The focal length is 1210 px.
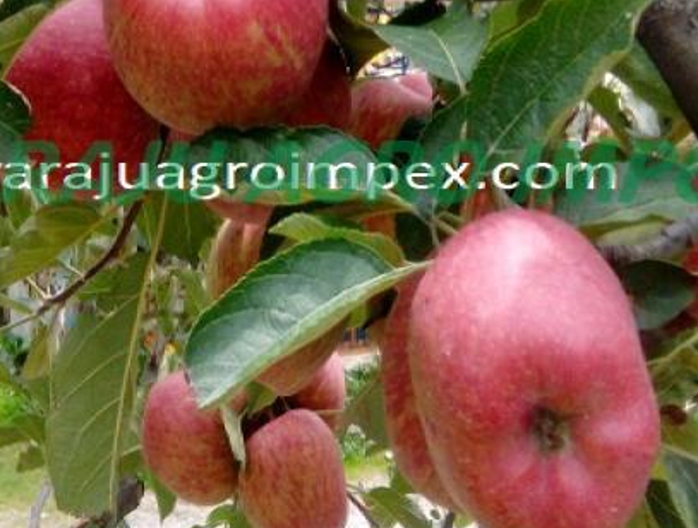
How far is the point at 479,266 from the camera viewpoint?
0.45 metres

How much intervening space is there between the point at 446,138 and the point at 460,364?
11cm

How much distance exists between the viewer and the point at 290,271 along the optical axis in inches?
17.8

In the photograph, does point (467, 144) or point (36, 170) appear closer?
point (467, 144)

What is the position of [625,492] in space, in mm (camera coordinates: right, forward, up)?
(103, 468, -85)

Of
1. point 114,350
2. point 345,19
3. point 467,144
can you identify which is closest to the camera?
point 467,144

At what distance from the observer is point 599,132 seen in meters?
1.10

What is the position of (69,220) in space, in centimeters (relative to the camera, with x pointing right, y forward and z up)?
(-17, 74, 3)

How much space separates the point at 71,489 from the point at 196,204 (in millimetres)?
204

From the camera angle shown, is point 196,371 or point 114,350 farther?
point 114,350

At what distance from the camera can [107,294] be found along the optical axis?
0.80 metres

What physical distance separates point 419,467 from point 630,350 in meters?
0.15

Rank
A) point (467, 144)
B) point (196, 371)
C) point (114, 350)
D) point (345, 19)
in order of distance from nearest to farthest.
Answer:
point (196, 371)
point (467, 144)
point (345, 19)
point (114, 350)

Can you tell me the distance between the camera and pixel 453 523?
1.46m

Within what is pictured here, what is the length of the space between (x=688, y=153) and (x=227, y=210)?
0.25 m

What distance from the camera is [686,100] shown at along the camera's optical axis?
0.51 meters

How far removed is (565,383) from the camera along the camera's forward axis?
0.45 metres

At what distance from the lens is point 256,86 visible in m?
0.52

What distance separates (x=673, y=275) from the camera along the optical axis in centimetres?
53

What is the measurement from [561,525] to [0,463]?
5094 mm

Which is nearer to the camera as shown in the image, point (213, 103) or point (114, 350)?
point (213, 103)

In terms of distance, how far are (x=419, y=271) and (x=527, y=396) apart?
0.08 metres

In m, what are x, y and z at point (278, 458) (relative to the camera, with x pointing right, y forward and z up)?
(-0.06, 0.96, -0.15)
